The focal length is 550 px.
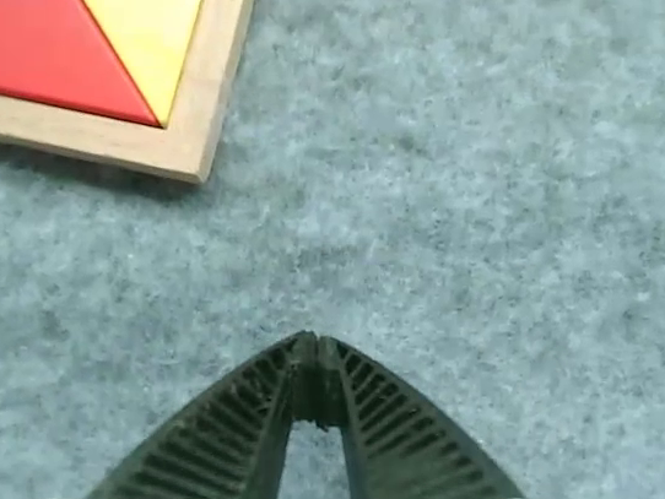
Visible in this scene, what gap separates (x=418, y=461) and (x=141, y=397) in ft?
0.25

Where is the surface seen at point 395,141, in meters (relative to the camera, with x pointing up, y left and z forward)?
(0.028, -0.016, 0.143)

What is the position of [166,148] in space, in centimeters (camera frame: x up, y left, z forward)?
(2.4, 4.0, 13.6)

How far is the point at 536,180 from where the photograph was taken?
0.14 m

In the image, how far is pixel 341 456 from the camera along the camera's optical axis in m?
0.13

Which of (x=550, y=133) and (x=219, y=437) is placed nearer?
(x=219, y=437)

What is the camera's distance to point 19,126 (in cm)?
13.7

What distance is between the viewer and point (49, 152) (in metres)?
0.14

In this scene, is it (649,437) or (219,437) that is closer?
(219,437)

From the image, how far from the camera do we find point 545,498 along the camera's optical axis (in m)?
0.13

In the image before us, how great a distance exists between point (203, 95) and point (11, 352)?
77 millimetres

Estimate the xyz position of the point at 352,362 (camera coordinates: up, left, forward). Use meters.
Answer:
(-0.024, -0.004, 0.118)

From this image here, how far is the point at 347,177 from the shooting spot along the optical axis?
0.14m

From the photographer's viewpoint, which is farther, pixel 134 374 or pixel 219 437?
pixel 134 374

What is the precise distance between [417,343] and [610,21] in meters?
0.10

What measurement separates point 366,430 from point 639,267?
8.7cm

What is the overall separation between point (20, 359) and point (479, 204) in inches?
4.66

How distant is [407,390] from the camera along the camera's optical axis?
106 mm

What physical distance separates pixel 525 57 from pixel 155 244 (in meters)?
0.11

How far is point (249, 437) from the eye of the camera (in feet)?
0.31

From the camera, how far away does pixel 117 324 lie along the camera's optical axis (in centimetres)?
13.7
